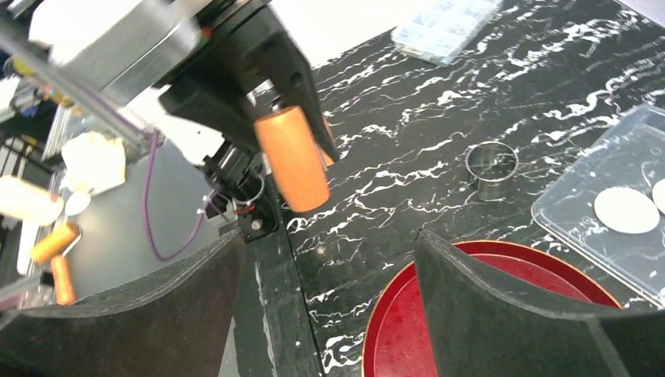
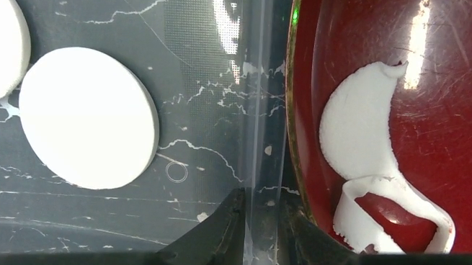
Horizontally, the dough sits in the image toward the left.
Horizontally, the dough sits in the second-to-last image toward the right.
